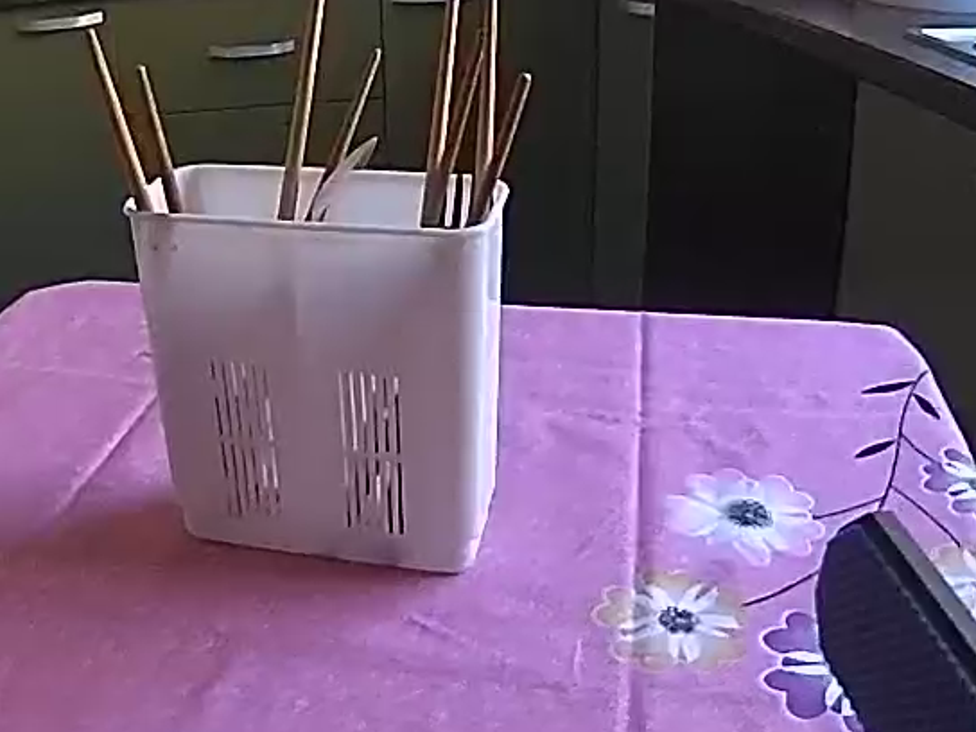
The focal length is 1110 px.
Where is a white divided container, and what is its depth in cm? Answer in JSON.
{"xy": [322, 356], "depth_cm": 42.2}
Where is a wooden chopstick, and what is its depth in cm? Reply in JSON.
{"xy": [291, 178], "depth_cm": 46.0}
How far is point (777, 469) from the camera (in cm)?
50.5
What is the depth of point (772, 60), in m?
1.311
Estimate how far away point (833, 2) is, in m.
1.328
